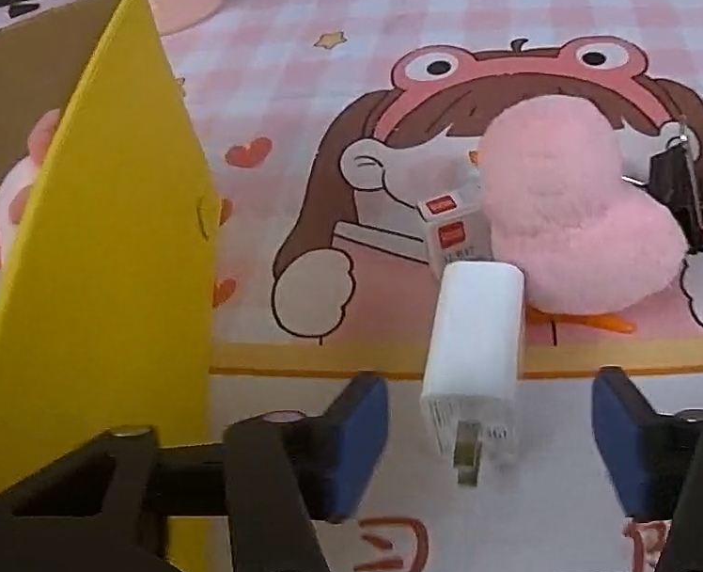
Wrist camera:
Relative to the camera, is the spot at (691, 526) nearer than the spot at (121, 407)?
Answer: yes
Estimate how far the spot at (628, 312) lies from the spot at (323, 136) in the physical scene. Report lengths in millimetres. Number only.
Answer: 181
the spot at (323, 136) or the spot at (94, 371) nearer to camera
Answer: spot at (94, 371)
